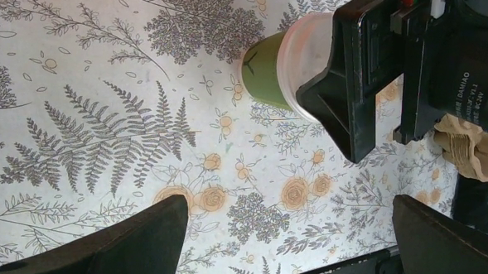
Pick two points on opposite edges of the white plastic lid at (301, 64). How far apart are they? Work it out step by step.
Real size ≈ 7.7 cm
Edges: (294, 111), (310, 13)
Size in pixels = √((310 - 294)² + (111 - 13)²) = 99 px
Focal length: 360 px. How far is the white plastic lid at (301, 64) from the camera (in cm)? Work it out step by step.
Depth = focal length · real size / size in pixels = 360 · 7.7 / 99 = 28.0 cm
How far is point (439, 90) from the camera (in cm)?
19.3
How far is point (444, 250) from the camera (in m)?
0.098
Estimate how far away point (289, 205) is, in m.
0.436
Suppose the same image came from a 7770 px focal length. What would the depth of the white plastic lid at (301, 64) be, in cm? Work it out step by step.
Depth = focal length · real size / size in pixels = 7770 · 7.7 / 99 = 604.3 cm
